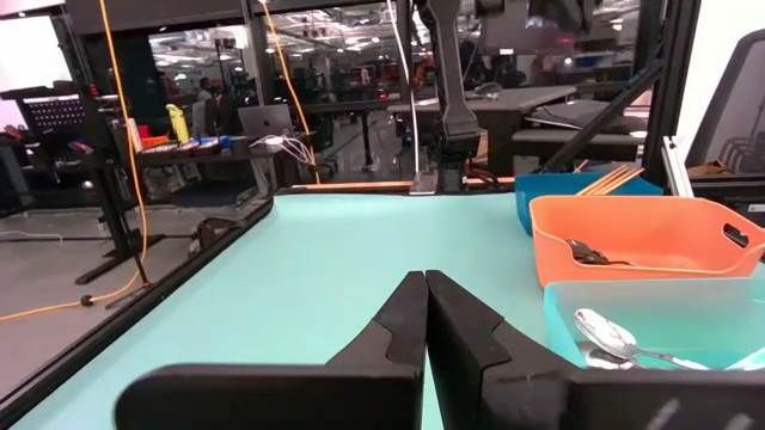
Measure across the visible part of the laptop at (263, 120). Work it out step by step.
Actual size ≈ 30.1 cm
Endpoints: (241, 123), (290, 118)
Size in the image = √((290 - 241)² + (123 - 118)²) = 49 px
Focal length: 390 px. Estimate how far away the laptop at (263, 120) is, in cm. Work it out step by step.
Depth = focal length × actual size / size in the image = 390 × 30.1 / 49 = 239.6 cm
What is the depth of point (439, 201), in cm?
75.1
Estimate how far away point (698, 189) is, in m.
0.684
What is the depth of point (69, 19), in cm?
309.8
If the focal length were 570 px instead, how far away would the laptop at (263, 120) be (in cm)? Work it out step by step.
Depth = focal length × actual size / size in the image = 570 × 30.1 / 49 = 350.1 cm
